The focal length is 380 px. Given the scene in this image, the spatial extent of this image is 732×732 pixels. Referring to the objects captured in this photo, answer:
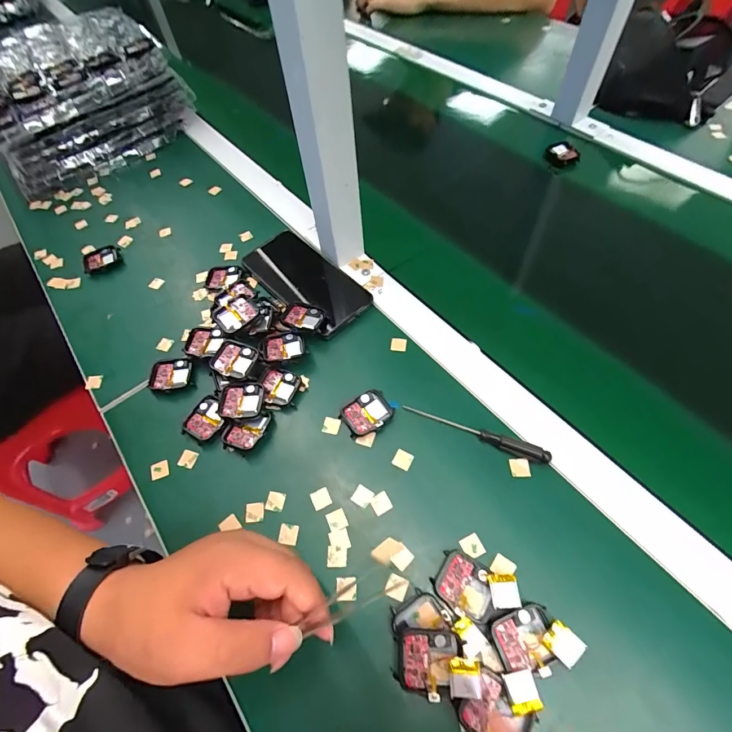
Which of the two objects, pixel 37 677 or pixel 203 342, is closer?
pixel 37 677

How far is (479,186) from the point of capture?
147.6 cm

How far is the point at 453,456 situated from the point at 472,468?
0.019 meters

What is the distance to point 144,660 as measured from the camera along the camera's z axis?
20.4cm

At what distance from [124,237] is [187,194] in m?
0.123

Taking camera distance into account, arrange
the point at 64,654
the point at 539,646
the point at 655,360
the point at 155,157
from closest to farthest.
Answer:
the point at 64,654
the point at 539,646
the point at 155,157
the point at 655,360

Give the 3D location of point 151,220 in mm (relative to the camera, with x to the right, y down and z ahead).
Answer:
(-308, -209, 552)

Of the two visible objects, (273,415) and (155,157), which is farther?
(155,157)

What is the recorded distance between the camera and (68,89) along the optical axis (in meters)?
0.559

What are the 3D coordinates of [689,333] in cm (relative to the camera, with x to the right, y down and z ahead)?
(74.6, -7.5, 88.5)

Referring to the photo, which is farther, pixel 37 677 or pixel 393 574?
pixel 393 574

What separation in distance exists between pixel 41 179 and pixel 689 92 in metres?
0.991

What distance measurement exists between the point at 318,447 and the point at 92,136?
61.3 cm

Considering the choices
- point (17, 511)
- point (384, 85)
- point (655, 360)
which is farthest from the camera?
point (384, 85)

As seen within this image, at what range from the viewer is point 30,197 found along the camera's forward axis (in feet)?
1.953

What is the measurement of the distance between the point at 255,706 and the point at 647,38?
3.178 feet

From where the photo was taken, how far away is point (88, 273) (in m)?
0.500

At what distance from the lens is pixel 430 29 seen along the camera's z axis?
886 millimetres

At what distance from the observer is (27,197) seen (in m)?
0.592

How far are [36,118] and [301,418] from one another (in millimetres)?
573

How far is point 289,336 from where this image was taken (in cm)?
40.4

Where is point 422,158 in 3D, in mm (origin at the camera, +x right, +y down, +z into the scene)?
(207, -766, 1418)

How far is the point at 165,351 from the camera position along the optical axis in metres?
0.434
